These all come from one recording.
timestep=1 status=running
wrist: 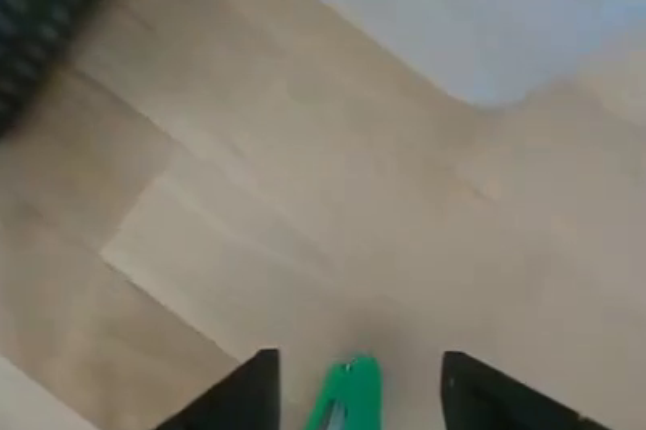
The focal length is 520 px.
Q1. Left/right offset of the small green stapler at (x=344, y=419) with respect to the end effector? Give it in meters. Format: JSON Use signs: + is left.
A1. {"left_m": 0.002}

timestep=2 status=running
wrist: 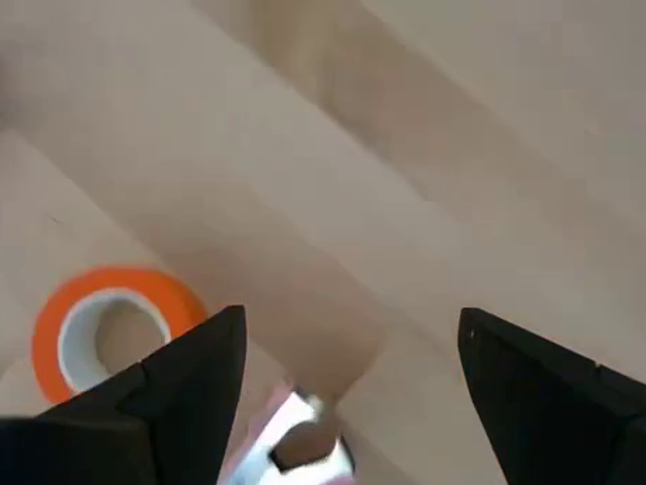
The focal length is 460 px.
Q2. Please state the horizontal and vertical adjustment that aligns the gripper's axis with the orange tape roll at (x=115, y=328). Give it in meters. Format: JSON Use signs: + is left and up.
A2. {"left_m": 0.095, "up_m": -0.043}

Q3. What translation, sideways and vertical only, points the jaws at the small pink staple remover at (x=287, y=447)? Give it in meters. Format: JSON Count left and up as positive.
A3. {"left_m": 0.021, "up_m": -0.078}

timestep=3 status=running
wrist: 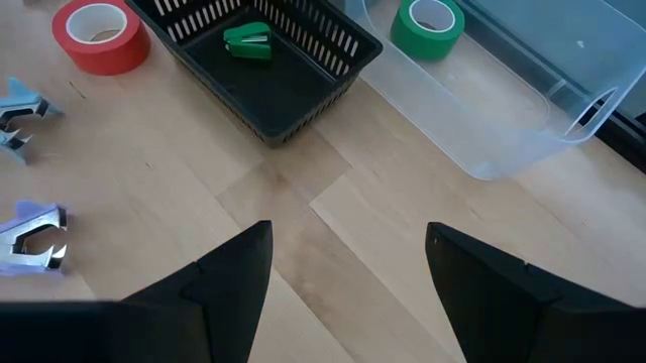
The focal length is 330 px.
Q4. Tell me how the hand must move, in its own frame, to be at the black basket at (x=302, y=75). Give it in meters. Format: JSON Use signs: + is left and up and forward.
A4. {"left_m": 0.028, "up_m": 0.041, "forward_m": 0.203}

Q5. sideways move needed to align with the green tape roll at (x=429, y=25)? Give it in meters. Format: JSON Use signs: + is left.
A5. {"left_m": -0.089}

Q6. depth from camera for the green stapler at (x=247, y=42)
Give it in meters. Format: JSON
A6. {"result_m": 0.274}

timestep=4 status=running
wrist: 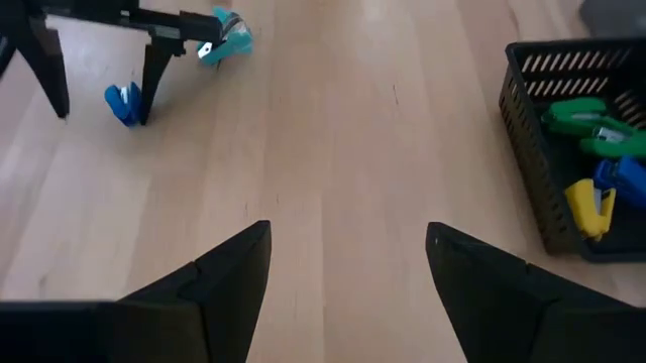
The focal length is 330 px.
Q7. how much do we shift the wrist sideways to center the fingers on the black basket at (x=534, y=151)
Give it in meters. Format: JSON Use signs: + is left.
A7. {"left_m": -0.127}

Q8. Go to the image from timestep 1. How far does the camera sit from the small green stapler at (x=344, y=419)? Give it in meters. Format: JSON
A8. {"result_m": 0.171}

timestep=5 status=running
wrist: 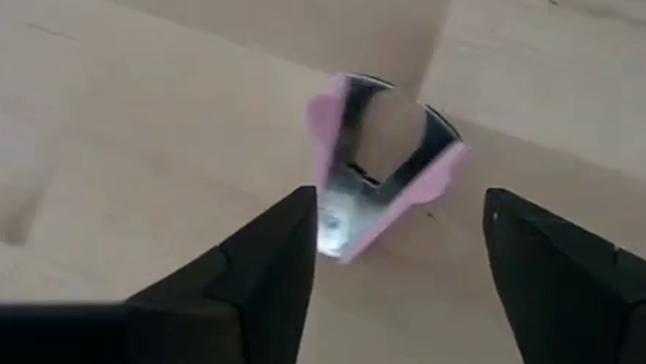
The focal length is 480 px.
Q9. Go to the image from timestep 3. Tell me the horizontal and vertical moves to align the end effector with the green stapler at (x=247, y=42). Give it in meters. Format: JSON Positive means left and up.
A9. {"left_m": 0.073, "up_m": 0.067}

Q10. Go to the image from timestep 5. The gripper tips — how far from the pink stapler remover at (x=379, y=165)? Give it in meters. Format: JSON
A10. {"result_m": 0.037}

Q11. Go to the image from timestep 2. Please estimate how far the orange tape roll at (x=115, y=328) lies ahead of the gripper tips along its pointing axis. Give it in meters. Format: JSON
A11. {"result_m": 0.071}

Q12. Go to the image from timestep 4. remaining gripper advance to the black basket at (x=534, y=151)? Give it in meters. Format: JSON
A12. {"result_m": 0.108}

